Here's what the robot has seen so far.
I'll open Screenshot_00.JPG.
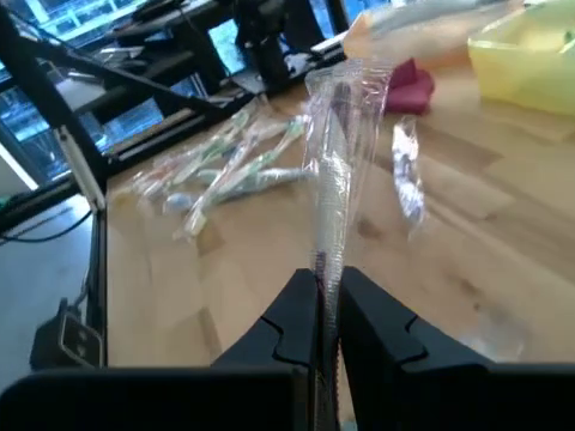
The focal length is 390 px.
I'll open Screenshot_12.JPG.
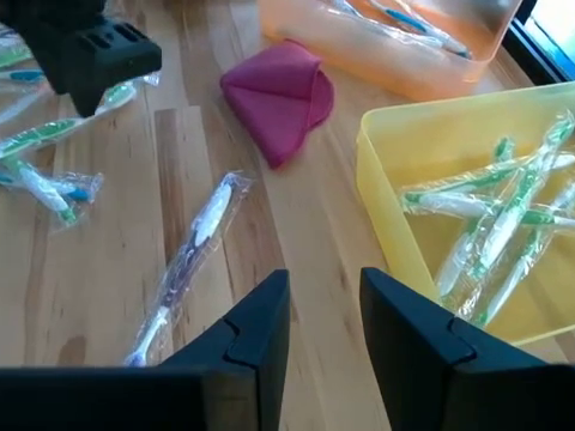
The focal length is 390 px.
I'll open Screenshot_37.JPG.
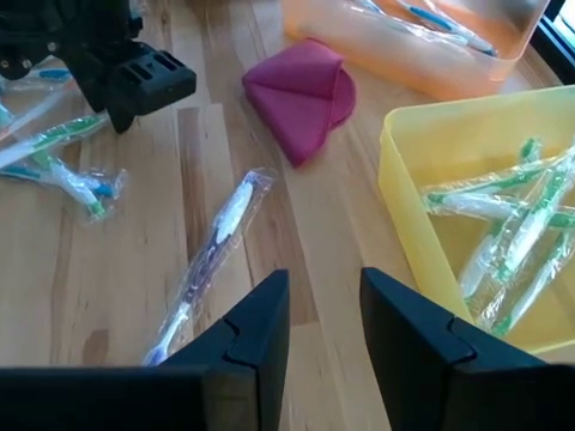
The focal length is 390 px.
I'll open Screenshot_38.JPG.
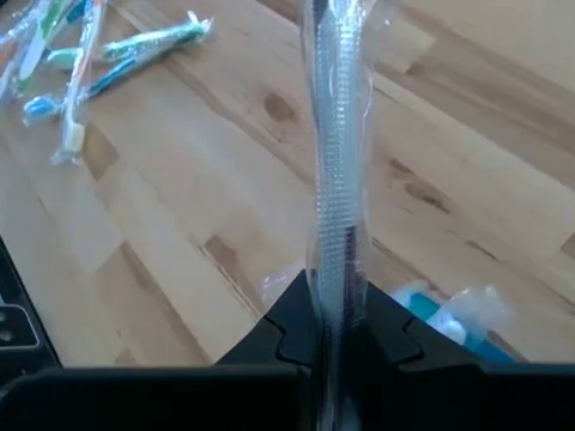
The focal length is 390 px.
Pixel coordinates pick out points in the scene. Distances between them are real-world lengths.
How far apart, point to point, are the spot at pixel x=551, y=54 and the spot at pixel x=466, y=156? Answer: around 8.6cm
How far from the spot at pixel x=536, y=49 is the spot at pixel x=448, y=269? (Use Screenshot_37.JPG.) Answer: around 36.6cm
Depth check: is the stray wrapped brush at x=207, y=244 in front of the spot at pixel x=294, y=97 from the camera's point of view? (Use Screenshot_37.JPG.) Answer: yep
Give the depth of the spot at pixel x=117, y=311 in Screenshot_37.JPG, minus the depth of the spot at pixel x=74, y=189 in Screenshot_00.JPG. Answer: -38.2cm
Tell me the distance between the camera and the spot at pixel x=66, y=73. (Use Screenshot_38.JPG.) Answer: around 39.9cm
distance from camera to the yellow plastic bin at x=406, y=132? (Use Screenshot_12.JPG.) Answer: around 31.4cm
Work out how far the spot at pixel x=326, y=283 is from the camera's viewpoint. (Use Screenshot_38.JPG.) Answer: around 7.8cm
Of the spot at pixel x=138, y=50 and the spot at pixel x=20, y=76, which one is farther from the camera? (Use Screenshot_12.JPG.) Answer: the spot at pixel x=20, y=76
